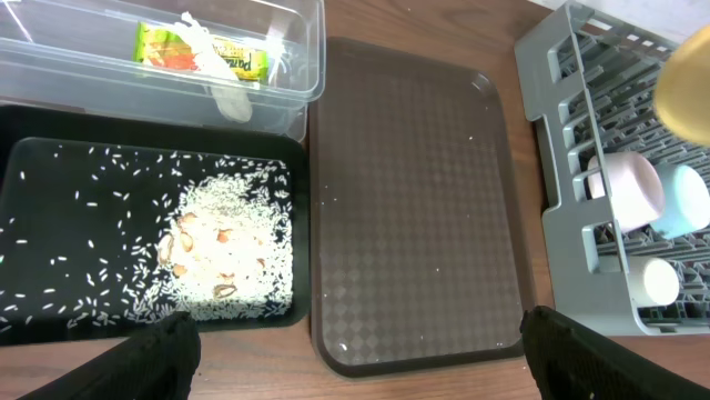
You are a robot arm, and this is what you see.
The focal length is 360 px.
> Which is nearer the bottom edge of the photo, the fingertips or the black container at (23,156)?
the fingertips
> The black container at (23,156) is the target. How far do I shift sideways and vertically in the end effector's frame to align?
11.5 inches left, 1.2 inches down
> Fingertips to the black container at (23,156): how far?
~14.6 inches
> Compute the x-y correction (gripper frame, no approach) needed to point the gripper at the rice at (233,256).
4.8 inches left, 5.2 inches down
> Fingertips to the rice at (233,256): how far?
~11.2 inches
